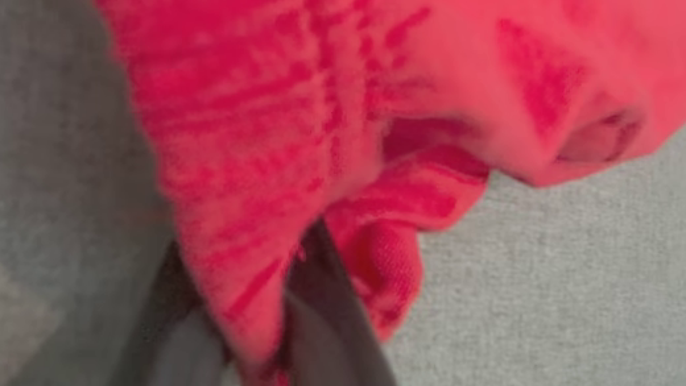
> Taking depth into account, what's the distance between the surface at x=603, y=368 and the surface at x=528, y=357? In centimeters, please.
approximately 5.4 centimeters
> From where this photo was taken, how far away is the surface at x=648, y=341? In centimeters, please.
approximately 24.7 centimeters
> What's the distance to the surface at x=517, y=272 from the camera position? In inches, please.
approximately 6.6 inches
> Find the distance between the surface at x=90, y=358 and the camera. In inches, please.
approximately 3.1 inches
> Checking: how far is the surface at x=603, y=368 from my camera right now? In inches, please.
approximately 8.5 inches
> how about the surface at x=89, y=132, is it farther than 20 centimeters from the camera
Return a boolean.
false
